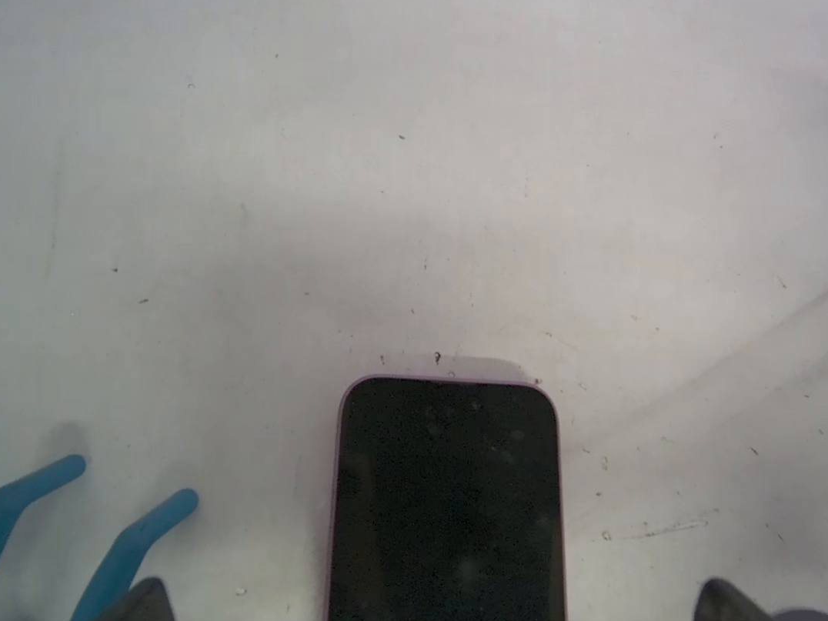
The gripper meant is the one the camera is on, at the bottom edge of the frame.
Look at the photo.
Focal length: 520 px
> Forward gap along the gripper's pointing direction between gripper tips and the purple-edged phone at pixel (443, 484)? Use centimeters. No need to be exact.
6
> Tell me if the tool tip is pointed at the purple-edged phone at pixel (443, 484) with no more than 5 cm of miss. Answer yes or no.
yes
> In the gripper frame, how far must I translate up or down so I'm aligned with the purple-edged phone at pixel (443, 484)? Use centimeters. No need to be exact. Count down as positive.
3
